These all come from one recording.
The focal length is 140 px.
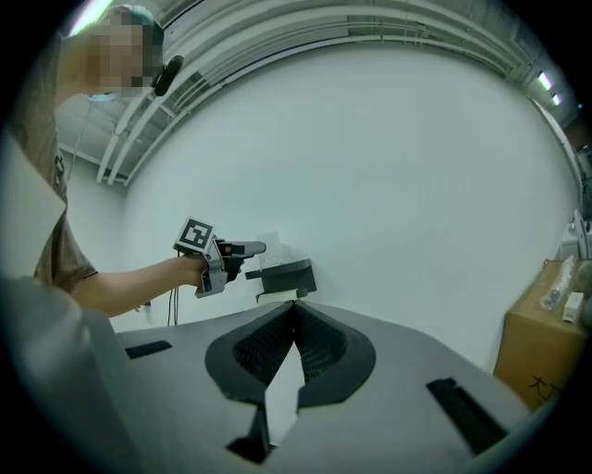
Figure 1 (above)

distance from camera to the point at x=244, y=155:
557 millimeters
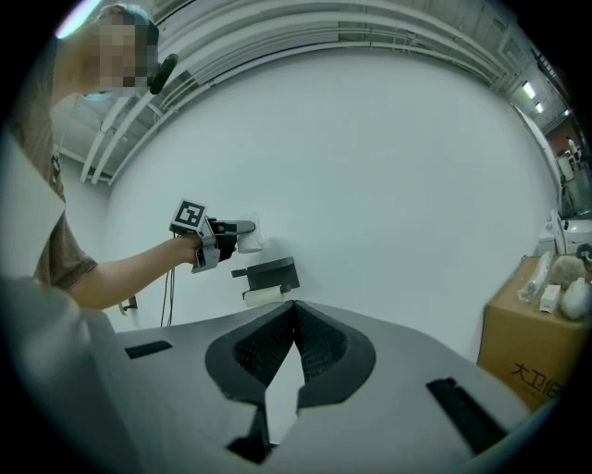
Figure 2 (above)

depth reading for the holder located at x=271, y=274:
428 millimeters
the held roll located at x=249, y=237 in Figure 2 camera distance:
345 millimeters
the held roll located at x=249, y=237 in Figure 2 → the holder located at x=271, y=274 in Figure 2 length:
151 millimeters
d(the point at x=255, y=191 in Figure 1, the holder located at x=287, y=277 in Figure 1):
334 millimeters
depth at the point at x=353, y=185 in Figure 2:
441 millimeters
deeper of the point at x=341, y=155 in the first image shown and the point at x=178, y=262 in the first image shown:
the point at x=341, y=155 in the first image shown
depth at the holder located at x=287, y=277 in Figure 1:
408 millimeters
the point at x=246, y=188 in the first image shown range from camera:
518 millimeters
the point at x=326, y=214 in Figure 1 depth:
418 millimeters
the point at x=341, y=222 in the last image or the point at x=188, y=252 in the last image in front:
the point at x=188, y=252 in the last image
